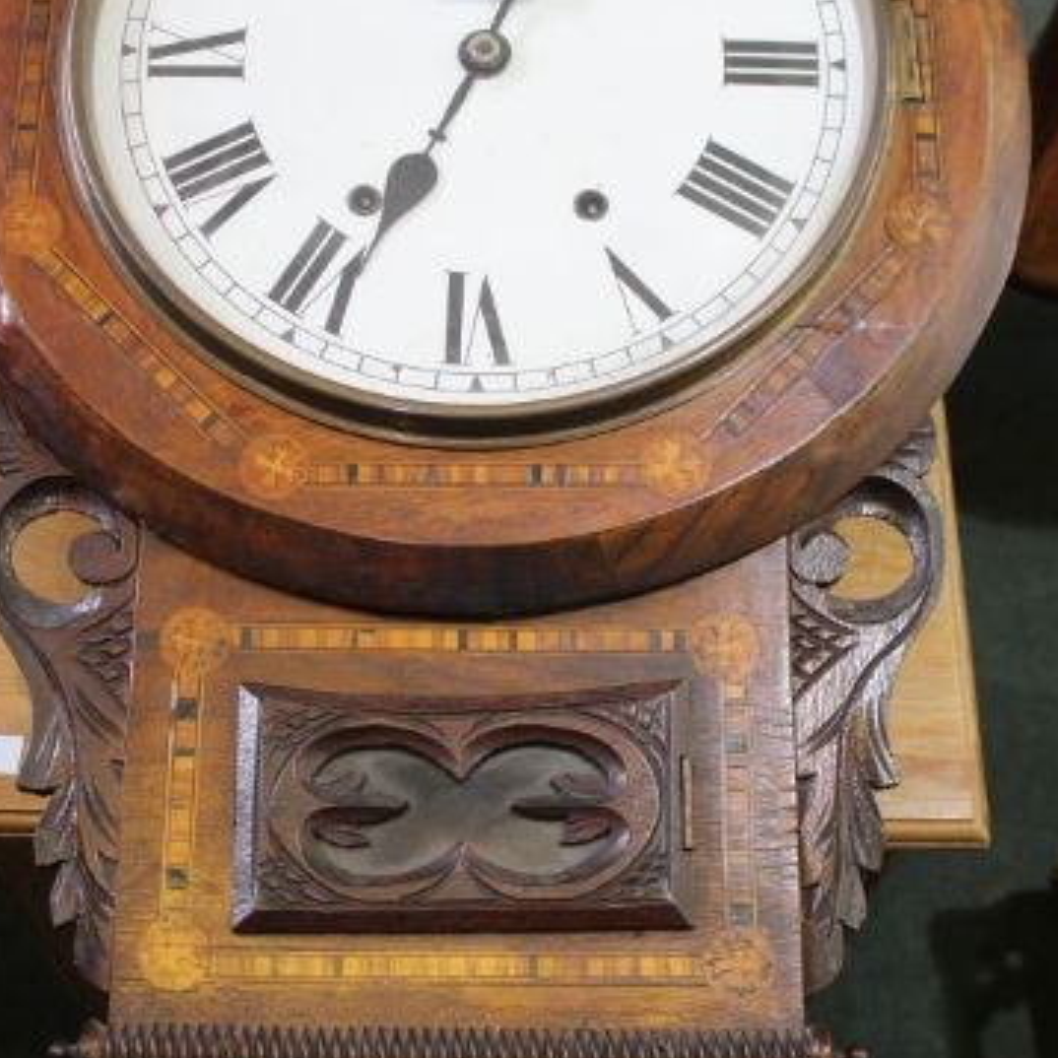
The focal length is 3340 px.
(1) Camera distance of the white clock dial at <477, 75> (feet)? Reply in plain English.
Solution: In camera coordinates, the white clock dial at <477, 75> has a depth of 4.4 feet.
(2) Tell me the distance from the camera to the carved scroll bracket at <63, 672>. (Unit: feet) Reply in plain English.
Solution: From the viewpoint of this photo, the carved scroll bracket at <63, 672> is 4.3 feet away.
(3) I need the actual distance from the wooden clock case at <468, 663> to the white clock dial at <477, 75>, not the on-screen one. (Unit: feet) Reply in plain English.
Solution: The Euclidean distance from the wooden clock case at <468, 663> to the white clock dial at <477, 75> measures 0.8 feet.
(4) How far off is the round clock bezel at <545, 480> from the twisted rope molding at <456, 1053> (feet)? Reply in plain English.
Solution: The 3D distance between the twisted rope molding at <456, 1053> and the round clock bezel at <545, 480> comes to 0.7 feet.
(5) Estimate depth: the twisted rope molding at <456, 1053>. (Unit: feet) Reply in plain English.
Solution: From where the picture was taken, the twisted rope molding at <456, 1053> is about 4.1 feet away.
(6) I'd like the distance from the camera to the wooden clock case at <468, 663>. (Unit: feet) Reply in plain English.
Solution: The camera's distance to the wooden clock case at <468, 663> comes out to 4.2 feet.
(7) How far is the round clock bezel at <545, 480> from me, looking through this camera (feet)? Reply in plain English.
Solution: Looking through the camera, the round clock bezel at <545, 480> is about 4.2 feet away.
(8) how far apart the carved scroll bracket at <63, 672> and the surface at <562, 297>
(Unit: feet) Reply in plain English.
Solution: The direct distance between the carved scroll bracket at <63, 672> and the surface at <562, 297> works out to 0.8 feet.
